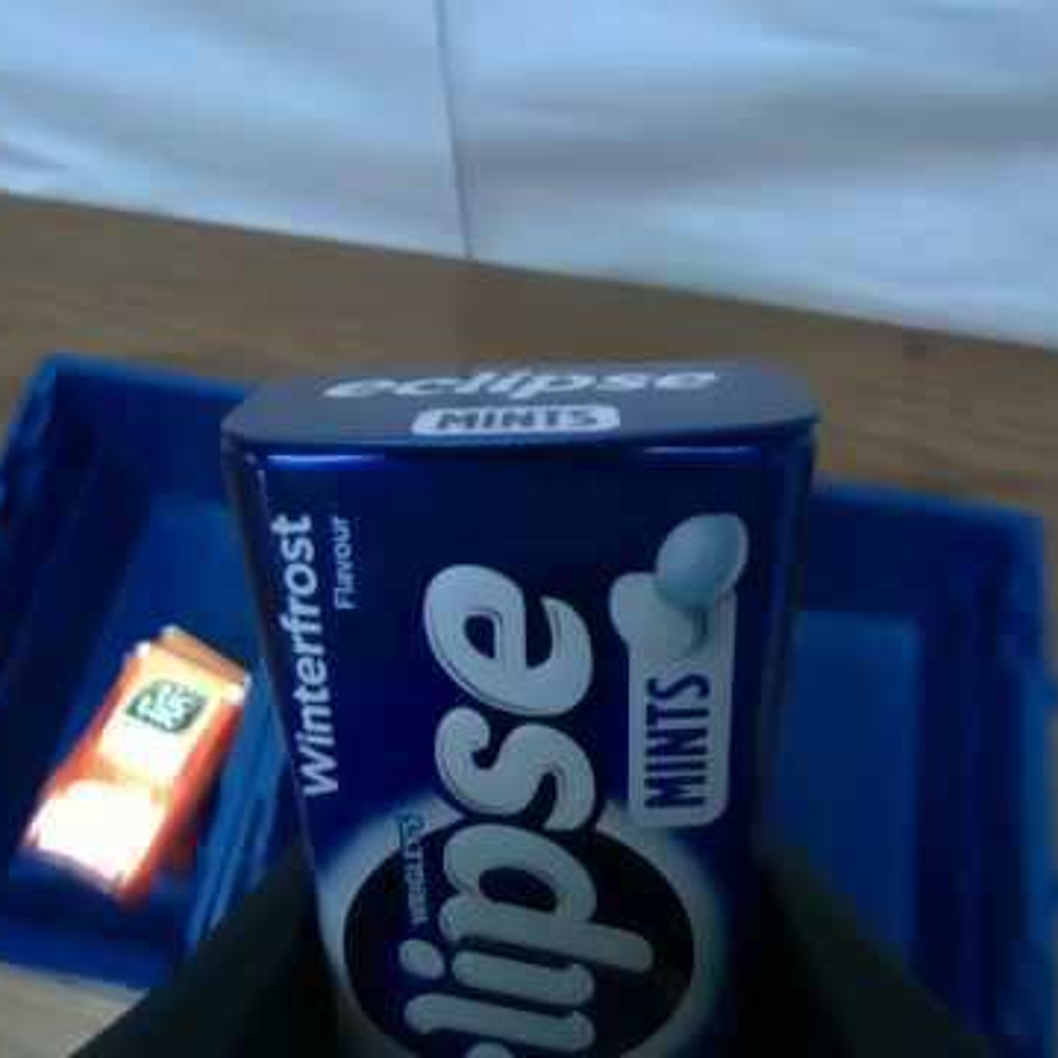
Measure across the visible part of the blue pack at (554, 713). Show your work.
Real size ≈ 3.2 cm
Edge pixels: (284, 722), (777, 706)
Size in pixels = √((777 − 284)² + (722 − 706)²) = 493 px
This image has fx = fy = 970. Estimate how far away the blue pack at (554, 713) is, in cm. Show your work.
Depth = focal length × real size ÷ size in pixels = 970 × 3.2 ÷ 493 = 6.3 cm
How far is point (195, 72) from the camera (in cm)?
34.0
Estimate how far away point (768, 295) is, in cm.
40.3
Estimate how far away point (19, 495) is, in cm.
27.7
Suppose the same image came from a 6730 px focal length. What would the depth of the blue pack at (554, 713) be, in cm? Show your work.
Depth = focal length × real size ÷ size in pixels = 6730 × 3.2 ÷ 493 = 43.7 cm
